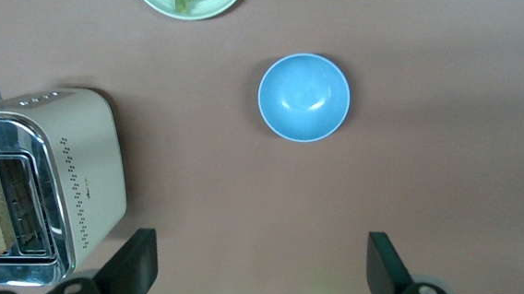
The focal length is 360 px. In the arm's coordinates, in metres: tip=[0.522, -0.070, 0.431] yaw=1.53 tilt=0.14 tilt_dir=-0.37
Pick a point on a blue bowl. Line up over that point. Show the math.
Blue bowl: pixel (303, 93)
Where the gripper would land: (290, 97)
Offset right in the image ≈ 0.021 m
Offset up in the image ≈ 0.007 m
Image right, in the arm's axes = (cos(yaw), sin(yaw)) = (cos(1.53), sin(1.53)) = (0.041, 0.999)
Image up, in the arm's axes = (-sin(yaw), cos(yaw)) = (-0.999, 0.041)
Move = offset right × image right + offset up × image up = 0.021 × (0.041, 0.999) + 0.007 × (-0.999, 0.041) = (-0.006, 0.021) m
Goal = tip + move = (0.522, -0.070) + (-0.006, 0.021) = (0.516, -0.049) m
Distance to move = √((-0.006)² + 0.021²) = 0.022 m
Already lined up (within 0.02 m)? 0.022 ≥ 0.02, so no
